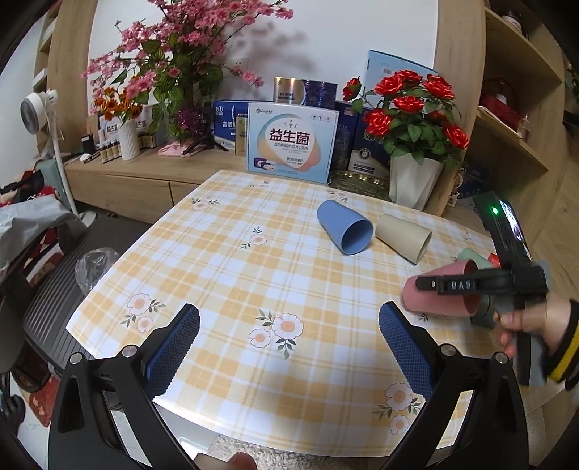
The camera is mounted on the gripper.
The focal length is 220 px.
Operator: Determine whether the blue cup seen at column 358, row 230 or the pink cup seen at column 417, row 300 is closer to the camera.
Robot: pink cup
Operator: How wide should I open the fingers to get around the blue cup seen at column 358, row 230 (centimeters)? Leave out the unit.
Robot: 6.4
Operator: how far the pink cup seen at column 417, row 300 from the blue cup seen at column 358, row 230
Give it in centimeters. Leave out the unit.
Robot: 17.8
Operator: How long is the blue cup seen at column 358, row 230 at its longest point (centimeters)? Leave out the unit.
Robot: 11.7
